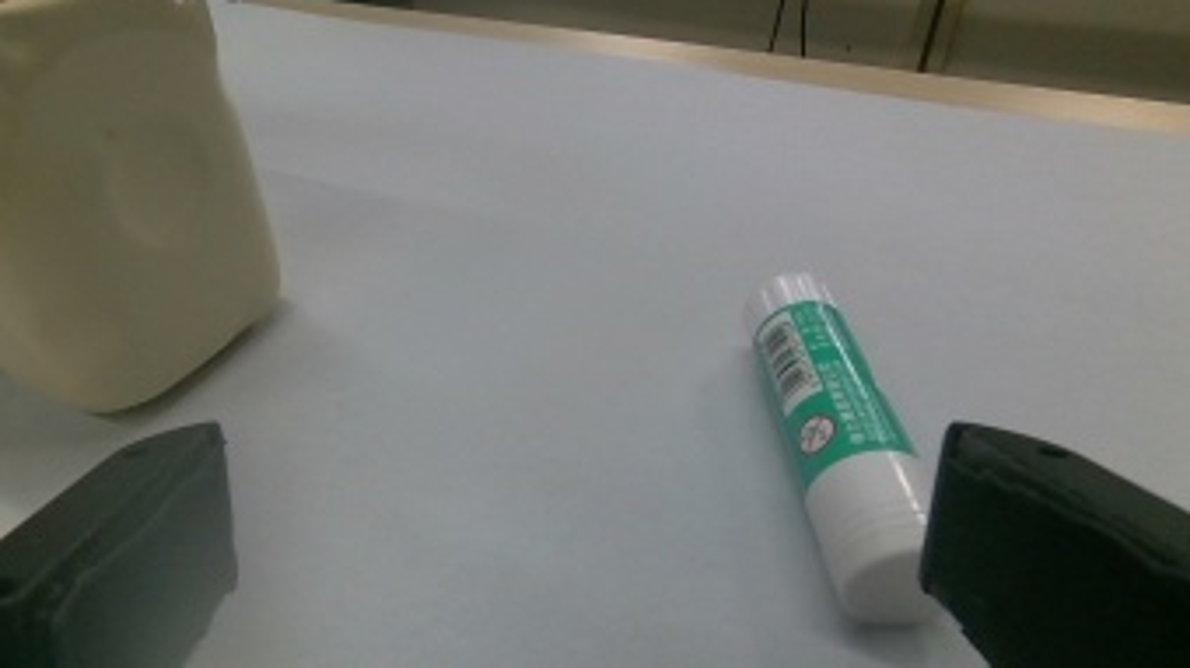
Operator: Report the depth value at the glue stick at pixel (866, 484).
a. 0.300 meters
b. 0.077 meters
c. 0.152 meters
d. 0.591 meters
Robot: c
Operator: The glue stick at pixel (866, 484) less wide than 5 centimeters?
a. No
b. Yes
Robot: b
